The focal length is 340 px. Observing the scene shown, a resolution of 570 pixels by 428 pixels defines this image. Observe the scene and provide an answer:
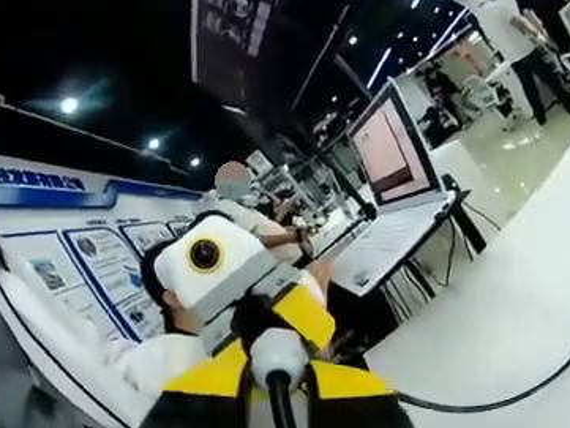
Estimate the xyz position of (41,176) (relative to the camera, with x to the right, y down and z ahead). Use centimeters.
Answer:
(-197.1, -30.9, 215.7)

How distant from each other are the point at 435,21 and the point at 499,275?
20.046 ft

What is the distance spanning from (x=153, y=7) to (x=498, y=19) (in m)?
3.205

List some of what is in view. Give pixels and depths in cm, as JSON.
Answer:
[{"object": "open laptop", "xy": [387, 149], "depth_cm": 70.3}]

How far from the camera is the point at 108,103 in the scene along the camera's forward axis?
2.804 m

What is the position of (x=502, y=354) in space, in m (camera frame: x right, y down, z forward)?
(0.282, 0.181, 0.333)

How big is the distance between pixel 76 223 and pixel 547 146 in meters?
4.082

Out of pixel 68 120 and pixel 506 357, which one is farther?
pixel 68 120

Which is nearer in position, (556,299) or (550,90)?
(556,299)

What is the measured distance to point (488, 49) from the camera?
4211mm

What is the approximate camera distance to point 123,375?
28.3 centimetres

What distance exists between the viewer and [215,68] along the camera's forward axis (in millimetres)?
889

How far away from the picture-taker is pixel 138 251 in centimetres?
260.0

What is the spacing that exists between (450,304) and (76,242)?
7.603ft

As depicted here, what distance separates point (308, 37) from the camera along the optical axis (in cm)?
59.6

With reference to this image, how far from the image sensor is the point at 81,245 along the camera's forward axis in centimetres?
203.5

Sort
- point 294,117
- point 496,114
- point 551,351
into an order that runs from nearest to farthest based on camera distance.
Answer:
point 551,351 → point 294,117 → point 496,114

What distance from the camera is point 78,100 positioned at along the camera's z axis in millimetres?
2472
